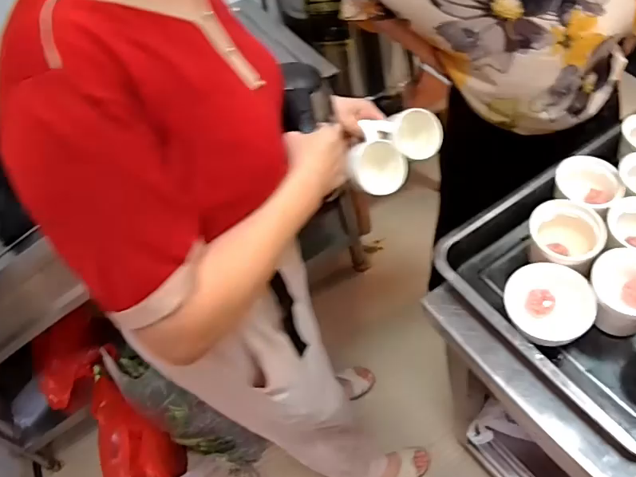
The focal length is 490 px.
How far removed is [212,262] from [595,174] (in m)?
0.53

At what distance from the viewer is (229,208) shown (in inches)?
18.46

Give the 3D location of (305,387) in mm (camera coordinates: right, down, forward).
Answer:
(-28, 218, 713)

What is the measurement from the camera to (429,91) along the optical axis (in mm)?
1517

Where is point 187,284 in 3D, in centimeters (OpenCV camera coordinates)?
(-11.4, 3.9, 41.2)

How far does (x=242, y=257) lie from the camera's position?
463 millimetres

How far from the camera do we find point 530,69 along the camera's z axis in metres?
0.69

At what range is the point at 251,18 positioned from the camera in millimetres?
1454

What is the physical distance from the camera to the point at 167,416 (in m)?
1.19

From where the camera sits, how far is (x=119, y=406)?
124.3 centimetres

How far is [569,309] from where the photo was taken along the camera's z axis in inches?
20.98

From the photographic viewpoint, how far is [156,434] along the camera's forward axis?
3.962ft

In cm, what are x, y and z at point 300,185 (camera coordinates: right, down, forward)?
(-1.9, -5.5, 52.7)
